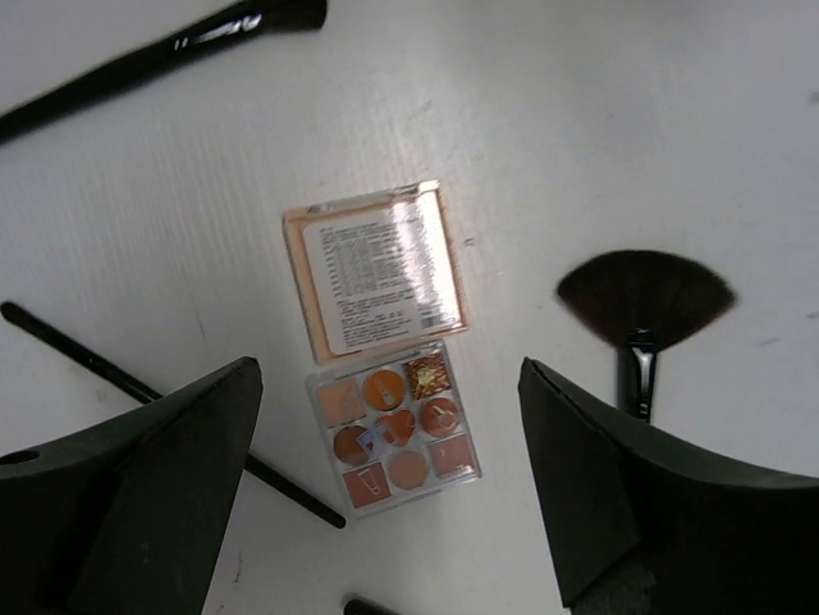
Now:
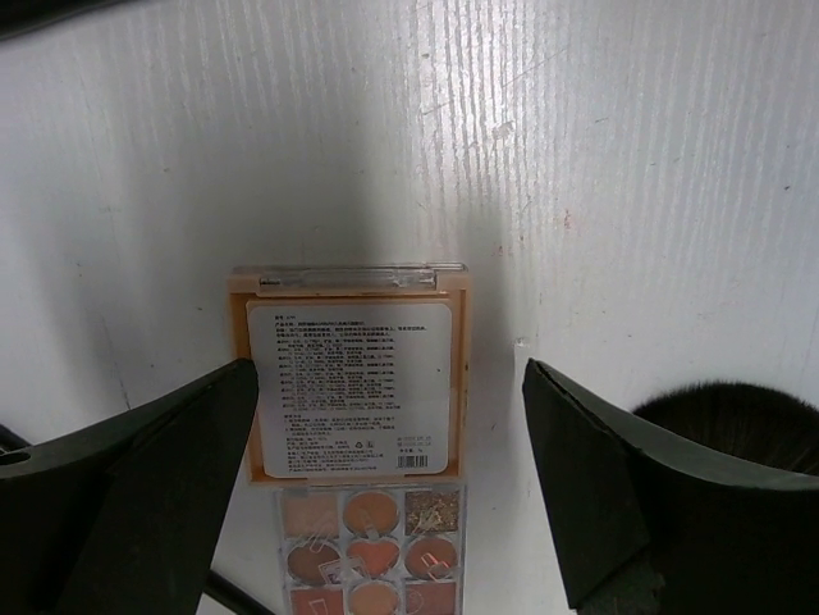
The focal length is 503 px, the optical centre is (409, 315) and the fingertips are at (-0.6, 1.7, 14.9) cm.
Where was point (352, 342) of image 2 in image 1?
[373, 238]
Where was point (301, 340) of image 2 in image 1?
[340, 243]
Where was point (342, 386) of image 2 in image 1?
[372, 272]
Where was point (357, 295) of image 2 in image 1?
[370, 205]
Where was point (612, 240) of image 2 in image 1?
[513, 164]
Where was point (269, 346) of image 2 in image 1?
[319, 252]
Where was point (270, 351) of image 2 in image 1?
[320, 256]
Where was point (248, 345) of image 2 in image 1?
[305, 254]
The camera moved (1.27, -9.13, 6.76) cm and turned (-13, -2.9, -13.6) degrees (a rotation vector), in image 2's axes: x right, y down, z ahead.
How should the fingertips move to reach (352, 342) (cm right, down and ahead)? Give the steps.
In image 1: (373, 238)
Lens distortion: small
Corrected for the turn = (373, 238) rotated by (13, 2.9, 13.6) degrees = (431, 112)
Parallax in y = 112 - 342 = -230 px
Pixels from centre = 112 - 315 = -203 px
Depth = (focal length * move down - pixels from centre * move ahead) / parallax = (503 * (-9.13) - (-203) * 6.76) / (-230) = (-4592.39 - (-1372.28)) / (-230) = -3220.11 / (-230) = 14.0 cm
Right of the camera = (x - centre x) * depth / focal length = (352 - 409) * 14.0 / 503 = -1.6 cm
Down from the camera = (y - centre y) * depth / focal length = (342 - 315) * 14.0 / 503 = 0.8 cm
From the fingertips = (right, down, depth) - fingertips = (-1.6, 0.8, 14.0) - (-0.6, 1.7, 14.9) = (-1.0, -0.9, -0.9) cm
Between the fingers? maybe
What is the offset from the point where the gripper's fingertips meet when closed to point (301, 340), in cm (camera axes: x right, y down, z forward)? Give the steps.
In image 1: (340, 243)
Lens distortion: small
Corrected for the turn = (340, 243) rotated by (13, 2.9, 13.6) degrees = (396, 110)
Parallax in y = 110 - 340 = -230 px
Pixels from centre = 110 - 315 = -205 px
Depth = (focal length * move down - pixels from centre * move ahead) / parallax = (503 * (-9.13) - (-205) * 6.76) / (-230) = (-4592.39 - (-1385.8)) / (-230) = -3206.59 / (-230) = 13.9 cm
Right of the camera = (x - centre x) * depth / focal length = (301 - 409) * 13.9 / 503 = -3.0 cm
Down from the camera = (y - centre y) * depth / focal length = (340 - 315) * 13.9 / 503 = 0.7 cm
From the fingertips = (right, down, depth) - fingertips = (-3.0, 0.7, 13.9) - (-0.6, 1.7, 14.9) = (-2.4, -1.0, -1.0) cm
Between the fingers? maybe
